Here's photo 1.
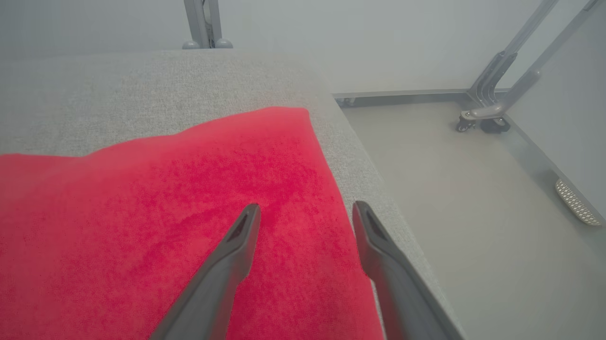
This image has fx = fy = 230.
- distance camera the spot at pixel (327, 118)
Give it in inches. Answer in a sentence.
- It's about 9.6 in away.
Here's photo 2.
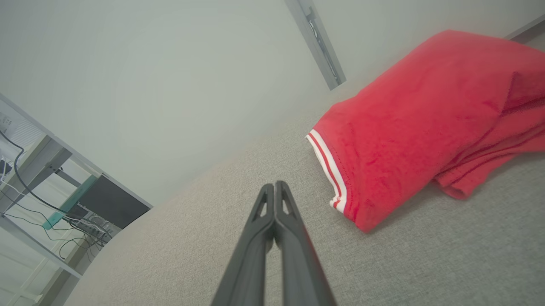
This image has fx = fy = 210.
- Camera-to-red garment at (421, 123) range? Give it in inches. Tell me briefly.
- Roughly 7.1 in.
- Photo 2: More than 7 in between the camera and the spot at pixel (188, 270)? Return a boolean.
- true
